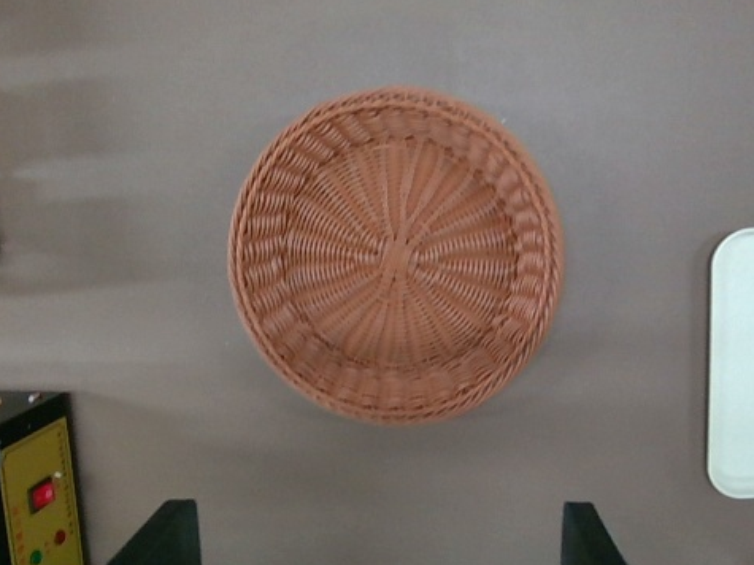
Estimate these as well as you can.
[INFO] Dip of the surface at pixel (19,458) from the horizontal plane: 90 deg
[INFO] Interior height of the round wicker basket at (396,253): 48 millimetres
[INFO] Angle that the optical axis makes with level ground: 79 deg
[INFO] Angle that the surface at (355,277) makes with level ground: 1 deg
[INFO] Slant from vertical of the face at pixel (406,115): 29 deg
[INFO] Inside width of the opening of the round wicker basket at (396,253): 275 millimetres
